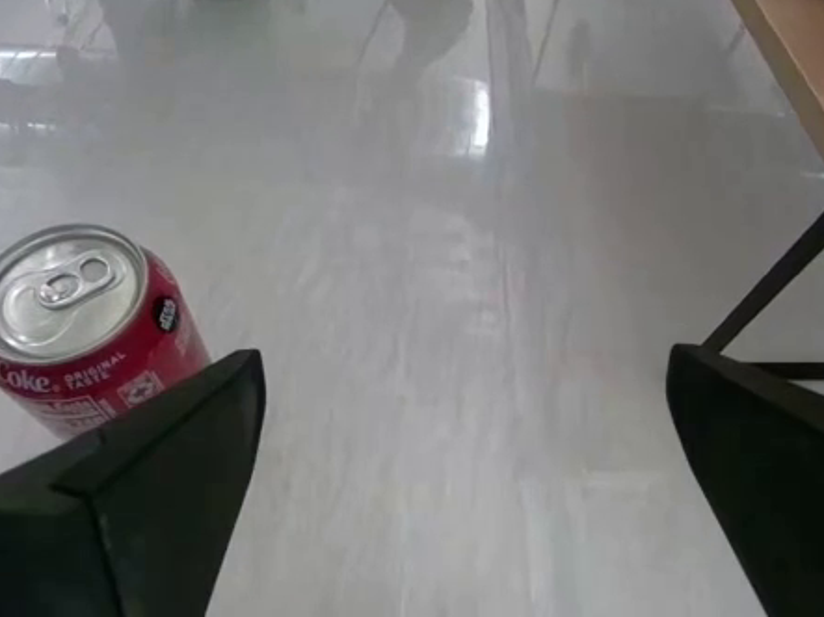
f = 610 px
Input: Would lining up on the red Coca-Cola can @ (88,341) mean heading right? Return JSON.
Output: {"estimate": false}
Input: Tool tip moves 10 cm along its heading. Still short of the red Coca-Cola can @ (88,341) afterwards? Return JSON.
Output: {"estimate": false}
